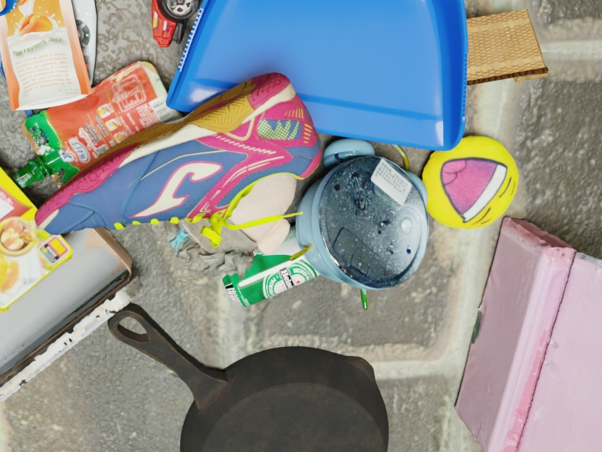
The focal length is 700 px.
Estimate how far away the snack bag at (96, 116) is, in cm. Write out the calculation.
Opposite edges: (13, 174), (166, 93)
Real size ~ 15.1 cm
Size in pixels = sqrt((166 - 13)**2 + (174 - 93)**2) = 173 px
Distance from the camera = focal length * real size / size in pixels = 700 * 15.1 / 173 = 61.1 cm
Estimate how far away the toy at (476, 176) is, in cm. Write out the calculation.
Opposite edges: (421, 177), (519, 177)
Real size ~ 9.4 cm
Size in pixels = 519 - 421 = 98 px
Distance from the camera = focal length * real size / size in pixels = 700 * 9.4 / 98 = 67.1 cm
